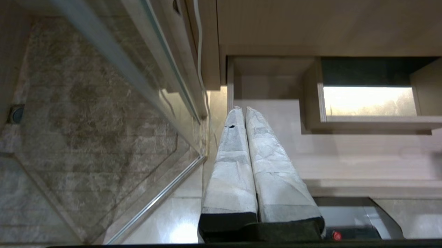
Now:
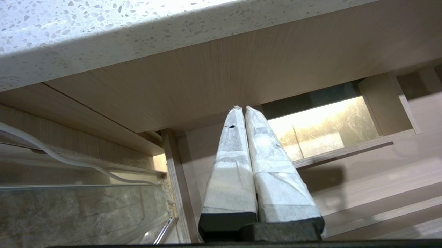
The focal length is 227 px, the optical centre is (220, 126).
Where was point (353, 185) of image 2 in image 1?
[383, 162]
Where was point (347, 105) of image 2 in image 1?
[393, 94]
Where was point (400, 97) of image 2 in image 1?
out of view
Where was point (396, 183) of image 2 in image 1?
[424, 172]
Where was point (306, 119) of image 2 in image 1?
[352, 96]
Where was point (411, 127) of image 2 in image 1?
out of view
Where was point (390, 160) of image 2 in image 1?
[424, 151]
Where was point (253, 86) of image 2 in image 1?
[337, 19]
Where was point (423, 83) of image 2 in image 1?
out of view
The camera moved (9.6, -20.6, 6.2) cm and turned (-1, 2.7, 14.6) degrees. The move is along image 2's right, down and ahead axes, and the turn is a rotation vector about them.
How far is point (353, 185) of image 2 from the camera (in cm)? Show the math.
Same point in image 1: (383, 162)
Lens distortion: small
Without the rotation = (383, 162) rotated by (1, -2.7, -14.6) degrees = (370, 117)
Parallax in y = 117 - 185 = -68 px
Pixels from centre = 117 - 126 = -9 px
Depth = (focal length * move down - pixels from centre * move ahead) / parallax = (227 * (-20.6) - (-9) * 6.2) / (-68) = (-4676.2 - (-55.8)) / (-68) = -4620.4 / (-68) = 67.9 cm
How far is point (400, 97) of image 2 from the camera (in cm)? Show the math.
Same point in image 1: out of view, so can't triangulate
Depth: about 59.1 cm
